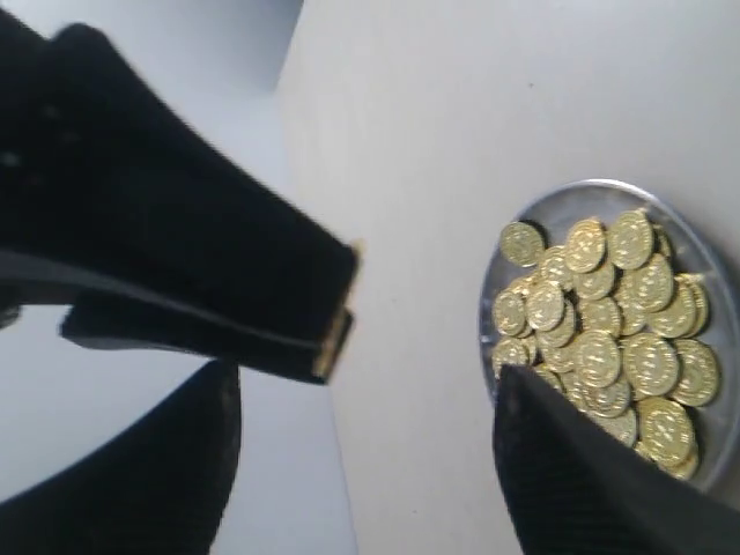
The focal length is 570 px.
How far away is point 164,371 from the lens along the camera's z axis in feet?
2.255

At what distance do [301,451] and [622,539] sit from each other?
68.1 cm

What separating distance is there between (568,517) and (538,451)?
1.3cm

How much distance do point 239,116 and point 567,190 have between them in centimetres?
71.9

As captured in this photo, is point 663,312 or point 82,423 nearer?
point 663,312

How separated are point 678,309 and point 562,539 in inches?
10.30

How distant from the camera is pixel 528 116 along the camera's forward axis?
430mm

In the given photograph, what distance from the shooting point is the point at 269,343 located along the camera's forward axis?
0.115 meters

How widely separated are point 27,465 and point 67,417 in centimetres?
5.7

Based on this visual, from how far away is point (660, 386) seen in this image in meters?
0.313

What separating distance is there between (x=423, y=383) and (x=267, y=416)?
0.829 feet

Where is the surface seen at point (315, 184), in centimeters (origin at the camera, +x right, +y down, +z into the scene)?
(-7.8, -10.1, 84.7)

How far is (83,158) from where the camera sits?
0.315 ft

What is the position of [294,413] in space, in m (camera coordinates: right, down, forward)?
(-0.093, 0.206, 0.727)

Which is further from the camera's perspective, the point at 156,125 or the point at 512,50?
the point at 512,50

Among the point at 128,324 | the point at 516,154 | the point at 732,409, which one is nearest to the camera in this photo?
the point at 128,324

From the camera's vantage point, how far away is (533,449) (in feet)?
0.316

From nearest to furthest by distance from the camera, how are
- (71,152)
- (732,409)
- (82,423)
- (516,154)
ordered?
(71,152) → (732,409) → (516,154) → (82,423)

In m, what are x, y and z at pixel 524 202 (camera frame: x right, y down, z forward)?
(0.118, -0.037, 0.430)

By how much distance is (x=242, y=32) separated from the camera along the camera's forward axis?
1.081 meters

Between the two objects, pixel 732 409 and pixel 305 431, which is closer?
pixel 732 409

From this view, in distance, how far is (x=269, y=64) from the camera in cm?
107.7

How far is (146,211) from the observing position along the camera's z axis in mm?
100
